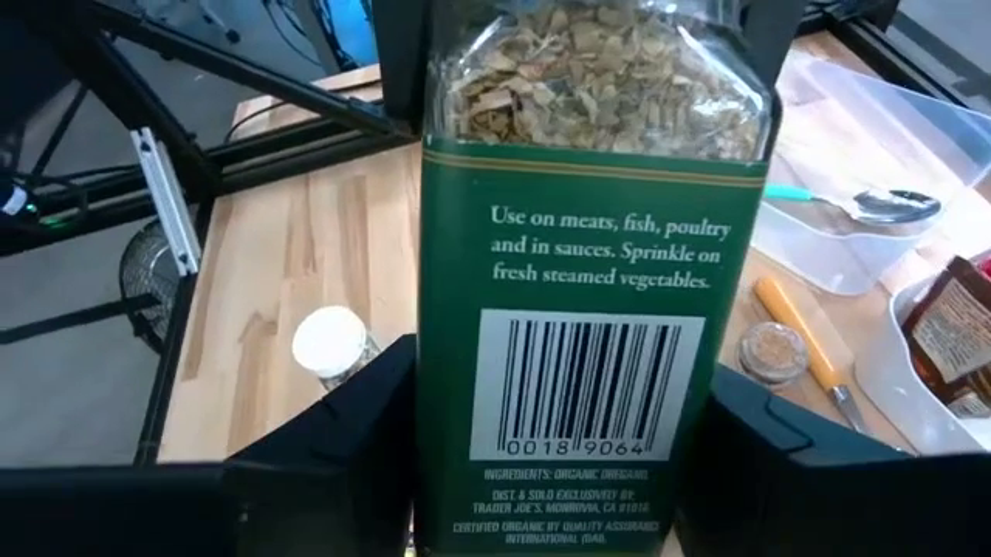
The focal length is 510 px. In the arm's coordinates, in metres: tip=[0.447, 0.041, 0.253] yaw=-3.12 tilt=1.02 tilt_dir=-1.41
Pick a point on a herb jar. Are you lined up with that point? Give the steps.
Herb jar: at (596, 265)
Going straight down, the gripper lands at: (542, 360)
Offset right in the picture ~ 0.013 m
Offset up in the picture ~ -0.013 m (measured in the arm's xy plane; from this camera angle, the point appears above the landing spot)
Picture right, in the arm's axes = (cos(yaw), sin(yaw)) = (cos(-3.12), sin(-3.12)) = (-1.000, -0.022)
Picture up, in the arm's axes = (-sin(yaw), cos(yaw)) = (0.022, -1.000)
Move = offset right * picture right + offset up * picture up = 0.013 * (-1.000, -0.022) + (-0.013) * (0.022, -1.000) = (-0.013, 0.013) m
Goal = tip + move = (0.447, 0.041) + (-0.013, 0.013) = (0.434, 0.054) m
Length of the move = sqrt((-0.013)**2 + 0.013**2) = 0.018 m
Lined up (within 0.02 m)? 0.018 < 0.02, so yes
